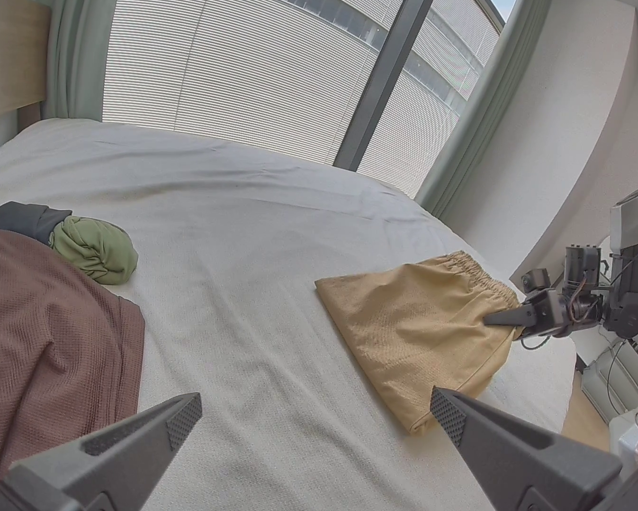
(1) What is the distance between the camera and the surface at (181,249)? Roughly is fine.
Solution: 14 inches
(2) Along the camera's depth axis, how much farther is the surface at (218,116) than the surface at (388,223)? Roughly is fine.
Solution: 10 inches
(3) Work out how far the surface at (228,261) is from the surface at (397,348). Roughly is fine.
Solution: 11 inches
(4) Out of the surface at (170,86) and the surface at (397,348), which is closer in?
Solution: The surface at (397,348)
(5) Is the camera more than 30 inches away from the surface at (228,261)? (Y/N)
Solution: N
(6) Give me the range from the camera to the surface at (141,298). Roughly is fine.
Solution: 10 inches
